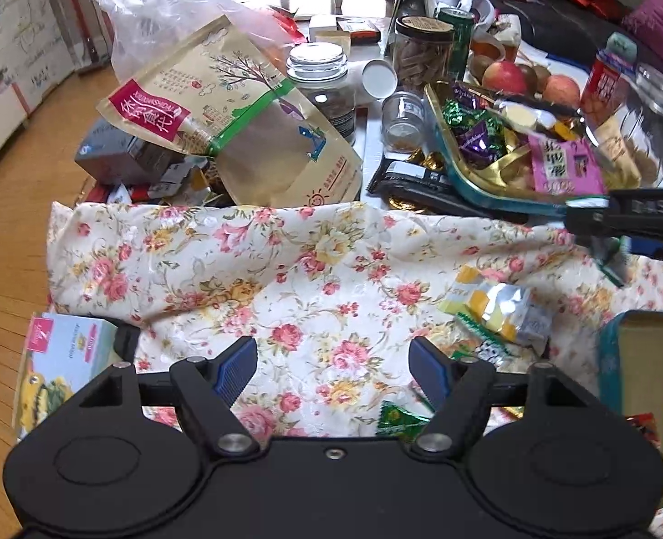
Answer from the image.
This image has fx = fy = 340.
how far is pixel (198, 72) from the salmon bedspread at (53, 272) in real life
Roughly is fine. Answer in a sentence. No salmon bedspread in view, so I can't say.
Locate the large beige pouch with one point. (247, 125)
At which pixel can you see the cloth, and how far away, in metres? (265, 263), 0.27 m
